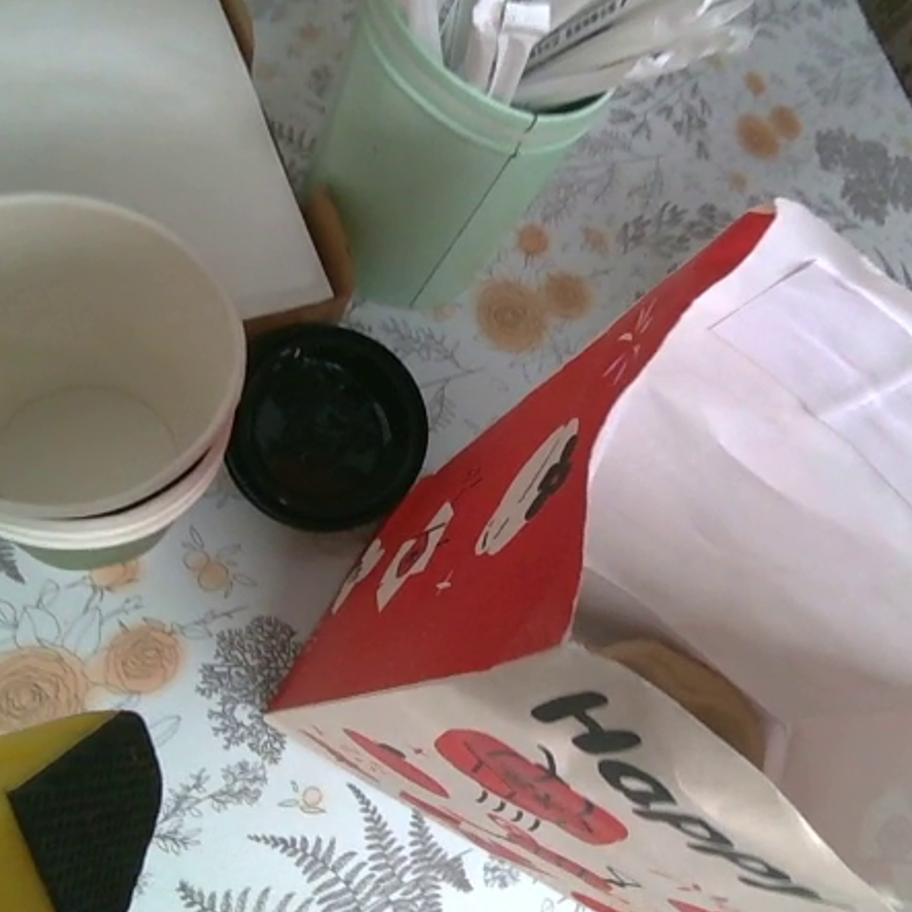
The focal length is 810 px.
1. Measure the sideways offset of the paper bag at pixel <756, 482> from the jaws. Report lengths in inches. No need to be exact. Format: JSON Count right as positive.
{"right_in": 3}
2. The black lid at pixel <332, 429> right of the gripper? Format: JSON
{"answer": false}
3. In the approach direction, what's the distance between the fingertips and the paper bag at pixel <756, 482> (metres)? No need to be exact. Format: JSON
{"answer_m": 0.16}
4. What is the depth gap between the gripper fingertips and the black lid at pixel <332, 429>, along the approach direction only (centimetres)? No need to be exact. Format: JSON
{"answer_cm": 27}
